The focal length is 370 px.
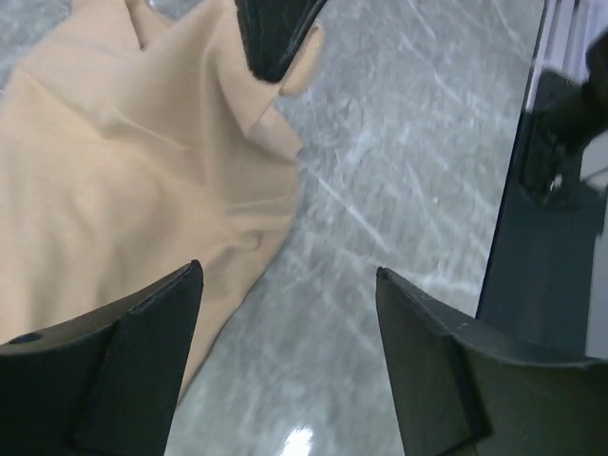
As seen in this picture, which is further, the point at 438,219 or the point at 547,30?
the point at 547,30

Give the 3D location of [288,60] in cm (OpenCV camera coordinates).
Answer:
(-0.6, -6.7, 14.5)

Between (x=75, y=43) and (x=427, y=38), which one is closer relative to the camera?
(x=75, y=43)

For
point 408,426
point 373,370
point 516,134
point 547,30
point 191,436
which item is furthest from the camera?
point 547,30

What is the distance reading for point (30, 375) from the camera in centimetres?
5.7

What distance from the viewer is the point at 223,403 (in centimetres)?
29.3

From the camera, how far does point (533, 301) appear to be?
0.38 metres

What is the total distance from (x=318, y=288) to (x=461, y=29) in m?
0.41

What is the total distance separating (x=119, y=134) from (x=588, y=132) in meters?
0.50

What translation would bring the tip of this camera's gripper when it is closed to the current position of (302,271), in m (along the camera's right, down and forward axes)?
(0.006, 0.020, 0.193)

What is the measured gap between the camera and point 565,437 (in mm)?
47

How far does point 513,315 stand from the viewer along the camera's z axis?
36.6cm

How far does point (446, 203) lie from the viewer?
399mm

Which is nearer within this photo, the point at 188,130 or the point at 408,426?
the point at 408,426

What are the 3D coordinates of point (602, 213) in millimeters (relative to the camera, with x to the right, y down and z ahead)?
(357, -20, 437)

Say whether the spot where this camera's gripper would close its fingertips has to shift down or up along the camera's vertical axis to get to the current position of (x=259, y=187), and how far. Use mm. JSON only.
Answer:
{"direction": "up", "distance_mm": 58}

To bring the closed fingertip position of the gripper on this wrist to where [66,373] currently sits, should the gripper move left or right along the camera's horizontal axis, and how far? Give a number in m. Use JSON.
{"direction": "left", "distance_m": 0.036}

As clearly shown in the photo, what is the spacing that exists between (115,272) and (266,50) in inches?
9.59

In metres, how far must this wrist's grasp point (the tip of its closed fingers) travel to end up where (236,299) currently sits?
0.18

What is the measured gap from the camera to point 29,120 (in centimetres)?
33.8

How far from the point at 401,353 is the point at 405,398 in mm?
12

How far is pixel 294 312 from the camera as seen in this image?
1.077ft

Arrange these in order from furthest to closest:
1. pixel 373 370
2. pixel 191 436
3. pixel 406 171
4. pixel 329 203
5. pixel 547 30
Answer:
pixel 547 30, pixel 406 171, pixel 329 203, pixel 373 370, pixel 191 436

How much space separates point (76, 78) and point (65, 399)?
15.33 inches

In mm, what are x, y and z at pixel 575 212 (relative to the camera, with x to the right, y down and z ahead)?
(317, -21, 428)

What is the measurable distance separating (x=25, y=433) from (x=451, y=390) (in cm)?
7.7

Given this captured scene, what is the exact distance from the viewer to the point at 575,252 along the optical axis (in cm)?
40.8
